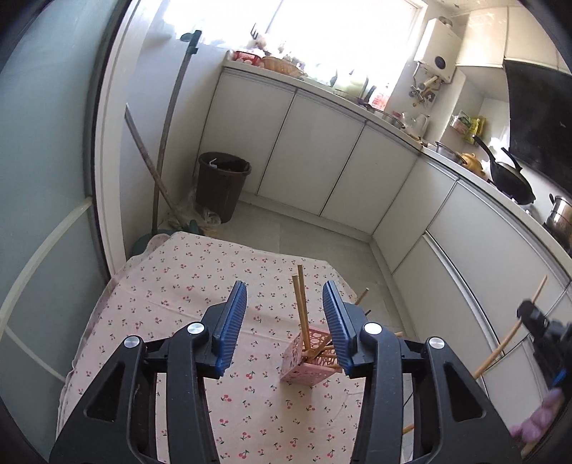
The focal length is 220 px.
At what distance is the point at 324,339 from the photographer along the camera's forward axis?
1.119ft

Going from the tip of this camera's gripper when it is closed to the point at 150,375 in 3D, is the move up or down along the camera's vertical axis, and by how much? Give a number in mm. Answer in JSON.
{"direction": "down", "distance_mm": 20}

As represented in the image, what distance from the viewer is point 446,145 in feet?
4.016

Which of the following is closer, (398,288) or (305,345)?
(305,345)

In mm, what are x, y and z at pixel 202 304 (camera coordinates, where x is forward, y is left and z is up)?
(409, 169, -146)

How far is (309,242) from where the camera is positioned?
1244 mm

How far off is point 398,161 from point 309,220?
663 mm

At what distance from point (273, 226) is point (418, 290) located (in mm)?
841

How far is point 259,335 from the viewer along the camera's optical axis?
0.405 meters

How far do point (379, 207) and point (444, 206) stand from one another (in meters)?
0.489

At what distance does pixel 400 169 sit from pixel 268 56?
3.271 ft

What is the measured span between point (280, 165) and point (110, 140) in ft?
3.202

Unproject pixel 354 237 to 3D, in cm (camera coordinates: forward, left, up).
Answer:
(143.9, -46.6, -2.9)

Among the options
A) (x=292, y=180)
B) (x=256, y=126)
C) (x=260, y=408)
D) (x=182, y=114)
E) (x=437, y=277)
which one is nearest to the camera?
(x=260, y=408)

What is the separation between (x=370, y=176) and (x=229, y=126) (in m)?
0.829

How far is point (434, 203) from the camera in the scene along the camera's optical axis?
0.914m

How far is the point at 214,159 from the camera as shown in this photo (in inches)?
39.26

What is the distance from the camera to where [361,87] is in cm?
122.3

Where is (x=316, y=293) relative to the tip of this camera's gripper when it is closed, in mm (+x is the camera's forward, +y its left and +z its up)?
(418, -79, -121)

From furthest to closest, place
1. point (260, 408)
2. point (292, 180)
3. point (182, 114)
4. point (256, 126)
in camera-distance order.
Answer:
point (292, 180)
point (256, 126)
point (182, 114)
point (260, 408)

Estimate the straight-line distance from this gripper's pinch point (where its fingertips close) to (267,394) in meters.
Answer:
0.304

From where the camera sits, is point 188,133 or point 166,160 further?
point 188,133

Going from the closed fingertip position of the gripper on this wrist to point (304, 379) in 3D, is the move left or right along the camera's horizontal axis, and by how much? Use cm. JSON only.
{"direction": "right", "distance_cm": 3.4}

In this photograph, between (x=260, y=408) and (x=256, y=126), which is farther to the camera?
(x=256, y=126)

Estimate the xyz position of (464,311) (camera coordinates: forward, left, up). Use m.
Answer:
(0.592, -0.677, -0.295)

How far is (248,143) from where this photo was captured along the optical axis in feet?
3.570

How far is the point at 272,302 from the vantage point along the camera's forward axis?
0.478 meters
